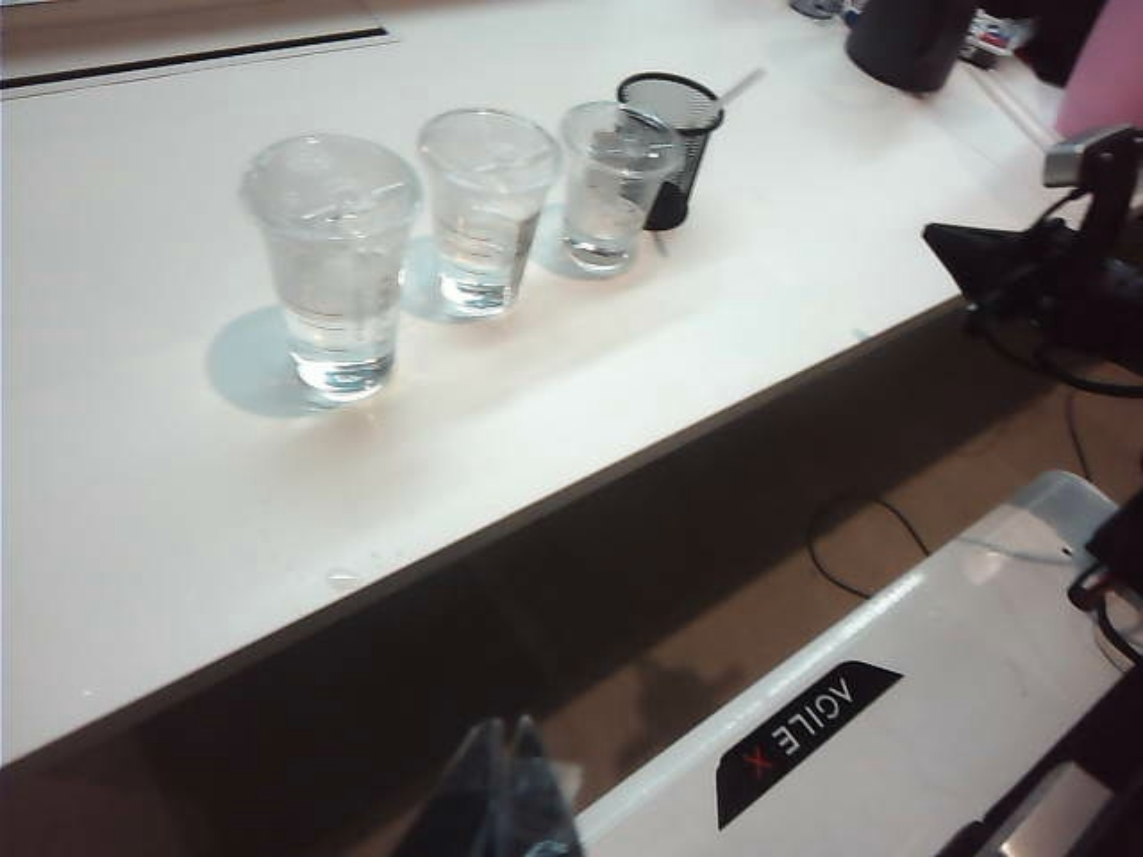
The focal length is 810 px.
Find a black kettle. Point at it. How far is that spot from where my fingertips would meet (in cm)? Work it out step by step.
Where the fingertips would meet: at (507, 755), depth ≈ 9.5 cm
Black kettle: at (906, 43), depth ≈ 95.8 cm
Forward = object depth - fingertip depth = 95.8 - 9.5 = 86.3 cm
Right of the fingertips ≈ 38.5 cm
Down from the fingertips ≈ -49.3 cm
Distance = sqrt(forward^2 + right^2 + down^2) = sqrt(86.3^2 + 38.5^2 + (-49.3)^2) = 106.6 cm
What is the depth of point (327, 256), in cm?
43.8
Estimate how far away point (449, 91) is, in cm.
80.2
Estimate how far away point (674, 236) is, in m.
0.72
